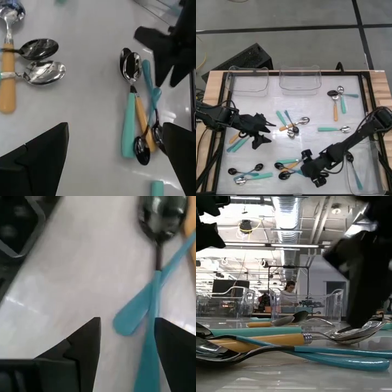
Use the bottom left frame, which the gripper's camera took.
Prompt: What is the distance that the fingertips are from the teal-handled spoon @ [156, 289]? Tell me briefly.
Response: Something like 38 mm.

